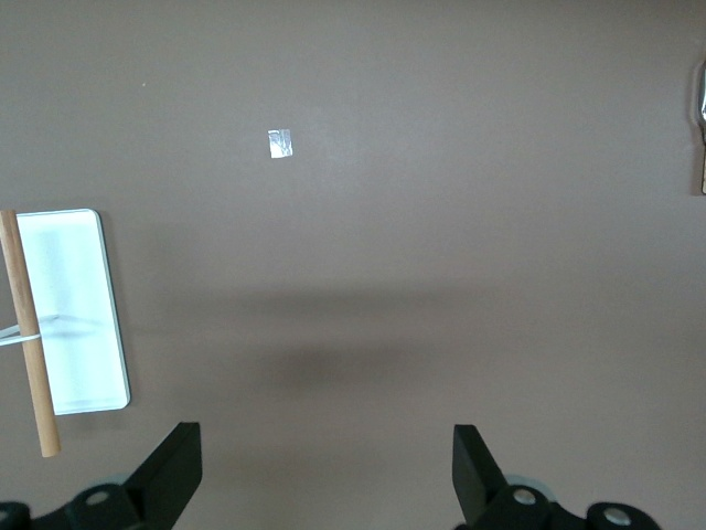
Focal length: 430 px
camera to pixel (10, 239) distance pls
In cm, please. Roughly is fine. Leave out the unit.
39
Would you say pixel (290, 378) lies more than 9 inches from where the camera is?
yep
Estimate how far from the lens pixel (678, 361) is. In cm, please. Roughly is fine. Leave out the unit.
55
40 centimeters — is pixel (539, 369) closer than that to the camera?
nope
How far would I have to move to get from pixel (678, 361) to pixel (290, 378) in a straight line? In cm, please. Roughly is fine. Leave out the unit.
50
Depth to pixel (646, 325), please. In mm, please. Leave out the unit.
544
